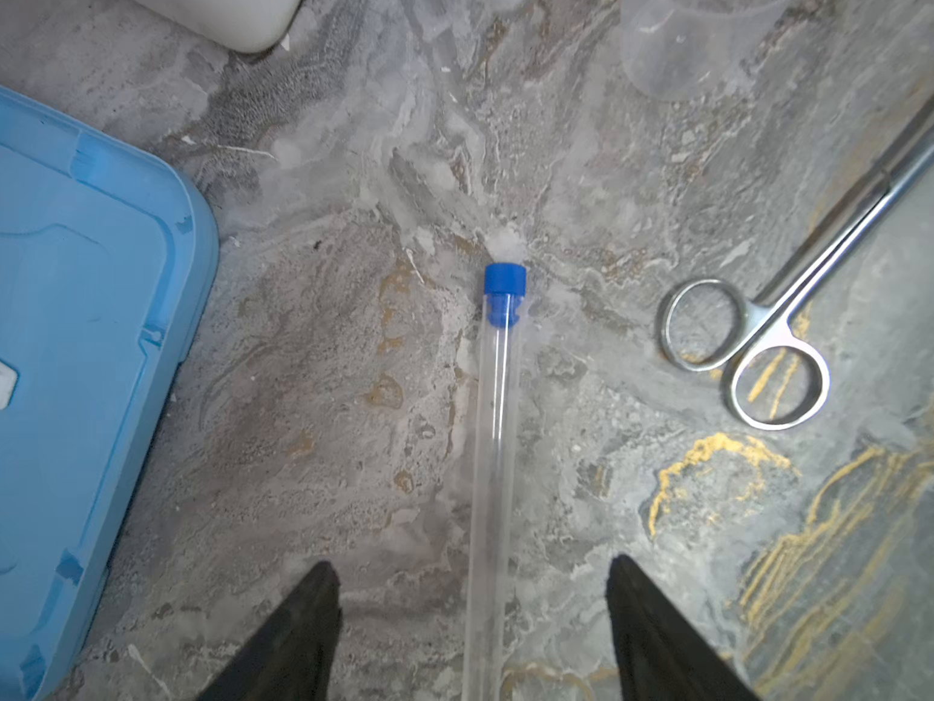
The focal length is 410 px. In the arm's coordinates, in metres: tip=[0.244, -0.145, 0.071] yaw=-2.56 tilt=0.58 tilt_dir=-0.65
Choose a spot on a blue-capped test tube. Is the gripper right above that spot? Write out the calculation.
Blue-capped test tube: at (505, 278)
Where the gripper would land: (502, 505)
Error right in the picture ≈ 0.004 m
Error up in the picture ≈ 0.077 m
Picture right, in the arm's axes = (cos(yaw), sin(yaw)) = (cos(-2.56), sin(-2.56)) = (-0.836, -0.549)
Picture up, in the arm's axes = (-sin(yaw), cos(yaw)) = (0.549, -0.836)
Move = error right * picture right + error up * picture up = 0.004 * (-0.836, -0.549) + 0.077 * (0.549, -0.836) = (0.039, -0.067) m
Target = tip + move = (0.244, -0.145) + (0.039, -0.067) = (0.283, -0.212) m
Length of the move = sqrt(0.039^2 + (-0.067)^2) = 0.078 m
Lined up (within 0.02 m)? 0.078 >= 0.02, so no
